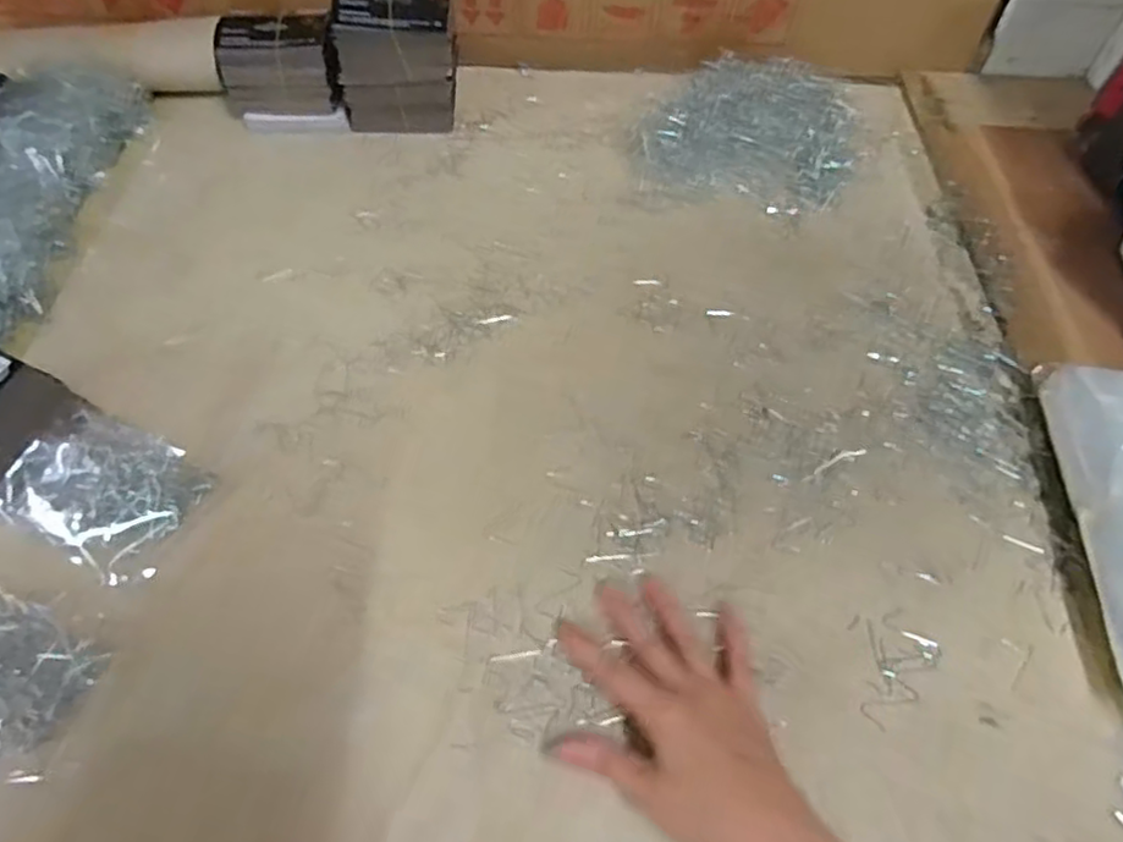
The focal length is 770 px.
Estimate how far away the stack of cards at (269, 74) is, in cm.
74.2
